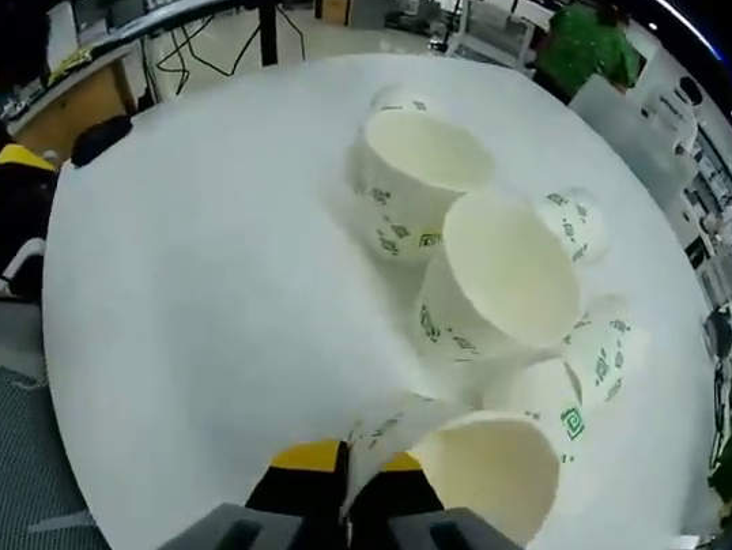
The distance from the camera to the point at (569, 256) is eleven centimetres.
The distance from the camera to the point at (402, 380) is sixteen centimetres.
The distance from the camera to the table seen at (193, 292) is sixteen centimetres.
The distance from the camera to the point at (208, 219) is nineteen centimetres.
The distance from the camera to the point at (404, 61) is forty-five centimetres.
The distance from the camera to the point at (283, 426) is thirteen centimetres.
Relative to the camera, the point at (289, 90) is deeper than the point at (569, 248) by fourteen centimetres.
